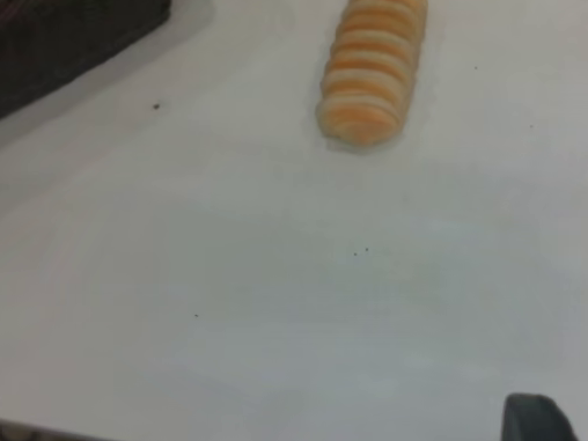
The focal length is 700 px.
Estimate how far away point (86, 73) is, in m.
0.54
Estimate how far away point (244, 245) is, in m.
0.48
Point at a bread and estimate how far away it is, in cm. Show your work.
Location: (369, 64)
Endpoints: (329, 55), (416, 72)
Size in the image = sqrt((416 - 329)^2 + (72 - 55)^2) = 89 px
Physical size: about 6.3 cm
Depth = focal length * physical size / size in the image = 700 * 6.3 / 89 = 49.6 cm
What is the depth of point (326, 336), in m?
0.45
